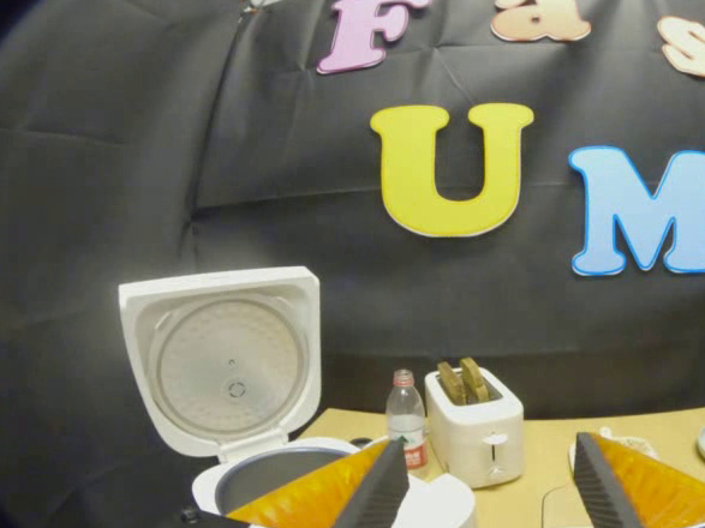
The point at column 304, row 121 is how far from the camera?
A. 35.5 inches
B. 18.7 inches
A.
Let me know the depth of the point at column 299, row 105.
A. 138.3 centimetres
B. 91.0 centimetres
B.
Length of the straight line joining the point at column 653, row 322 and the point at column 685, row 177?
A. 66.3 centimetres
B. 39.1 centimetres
B.
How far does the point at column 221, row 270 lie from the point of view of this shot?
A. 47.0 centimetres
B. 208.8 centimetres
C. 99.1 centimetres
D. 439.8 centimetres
C.
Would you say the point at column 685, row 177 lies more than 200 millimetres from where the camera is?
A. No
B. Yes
B.
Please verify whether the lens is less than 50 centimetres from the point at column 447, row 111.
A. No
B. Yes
A.
